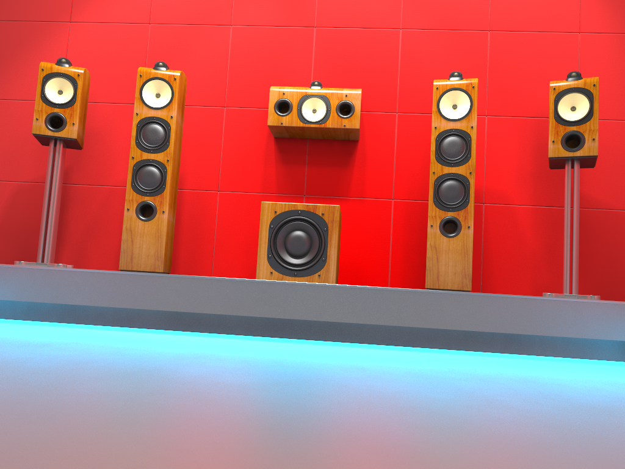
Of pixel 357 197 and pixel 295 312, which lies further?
pixel 357 197

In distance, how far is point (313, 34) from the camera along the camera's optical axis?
317 centimetres

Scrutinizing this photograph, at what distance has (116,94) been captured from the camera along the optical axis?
323cm

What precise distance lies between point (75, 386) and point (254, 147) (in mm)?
2171

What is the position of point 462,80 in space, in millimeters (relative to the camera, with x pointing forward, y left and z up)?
(2548, -705, 726)

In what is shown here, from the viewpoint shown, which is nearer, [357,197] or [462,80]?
[462,80]

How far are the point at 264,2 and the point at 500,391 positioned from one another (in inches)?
105

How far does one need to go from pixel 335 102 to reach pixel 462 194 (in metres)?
0.87

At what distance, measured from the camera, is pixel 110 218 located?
316cm

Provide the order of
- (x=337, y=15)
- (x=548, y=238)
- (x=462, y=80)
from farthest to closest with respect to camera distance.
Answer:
(x=337, y=15)
(x=548, y=238)
(x=462, y=80)

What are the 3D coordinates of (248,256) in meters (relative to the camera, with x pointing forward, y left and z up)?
(3.07, 0.36, -0.12)

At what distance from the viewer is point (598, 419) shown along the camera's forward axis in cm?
112

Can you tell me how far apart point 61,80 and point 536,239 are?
2.61 metres

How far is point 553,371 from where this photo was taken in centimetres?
184

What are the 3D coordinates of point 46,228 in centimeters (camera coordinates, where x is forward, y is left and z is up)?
(267, 132, 3)

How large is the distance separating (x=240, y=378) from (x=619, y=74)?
281 cm

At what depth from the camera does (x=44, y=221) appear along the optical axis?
2.65m

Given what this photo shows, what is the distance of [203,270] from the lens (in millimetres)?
3081

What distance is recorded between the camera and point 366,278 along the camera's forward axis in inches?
118

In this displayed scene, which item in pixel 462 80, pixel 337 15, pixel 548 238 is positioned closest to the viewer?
pixel 462 80

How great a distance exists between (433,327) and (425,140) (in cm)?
127

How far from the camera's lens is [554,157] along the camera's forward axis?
248cm

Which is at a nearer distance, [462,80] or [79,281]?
[79,281]
